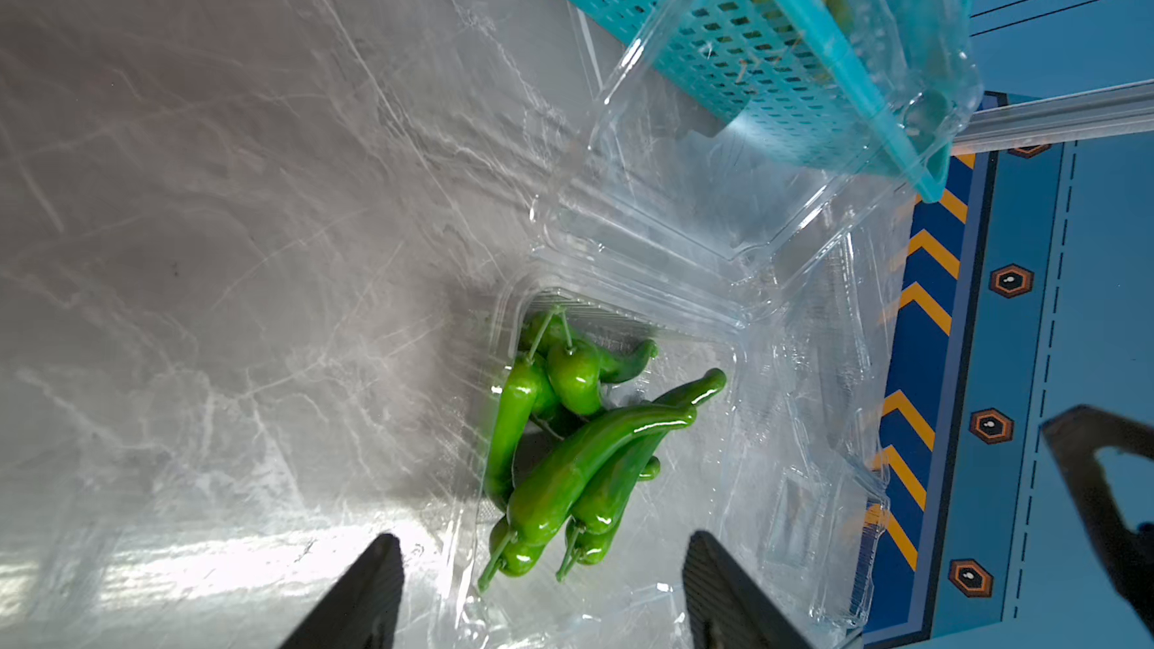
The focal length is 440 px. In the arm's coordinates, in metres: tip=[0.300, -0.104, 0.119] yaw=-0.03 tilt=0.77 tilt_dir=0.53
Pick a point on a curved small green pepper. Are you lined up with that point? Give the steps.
Curved small green pepper: at (545, 495)
Where the gripper would land if it went straight down: (381, 425)
Gap right in the image ≈ 0.054 m
Gap up in the image ≈ -0.030 m
Image right, in the arm's axes = (cos(yaw), sin(yaw)) = (cos(-0.03), sin(-0.03)) = (1.000, -0.030)
Image up, in the arm's axes = (-sin(yaw), cos(yaw)) = (0.030, 1.000)
Move = gap right * image right + gap up * image up = 0.054 * (1.000, -0.030) + (-0.030) * (0.030, 1.000) = (0.053, -0.032) m
New position = tip + move = (0.300, -0.104) + (0.053, -0.032) = (0.353, -0.136) m
Distance to move = sqrt(0.053^2 + (-0.032)^2) = 0.062 m
Lined up (within 0.02 m)? 0.062 >= 0.02, so no
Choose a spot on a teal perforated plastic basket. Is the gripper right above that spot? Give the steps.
Teal perforated plastic basket: at (763, 57)
Where the gripper would land if it went straight down: (381, 425)
Gap right in the image ≈ 0.148 m
Gap up in the image ≈ 0.147 m
Image right, in the arm's axes = (cos(yaw), sin(yaw)) = (cos(-0.03), sin(-0.03)) = (1.000, -0.030)
Image up, in the arm's axes = (-sin(yaw), cos(yaw)) = (0.030, 1.000)
Move = gap right * image right + gap up * image up = 0.148 * (1.000, -0.030) + 0.147 * (0.030, 1.000) = (0.152, 0.143) m
New position = tip + move = (0.300, -0.104) + (0.152, 0.143) = (0.452, 0.039) m
Distance to move = sqrt(0.152^2 + 0.143^2) = 0.209 m
Lined up (within 0.02 m)? 0.209 >= 0.02, so no
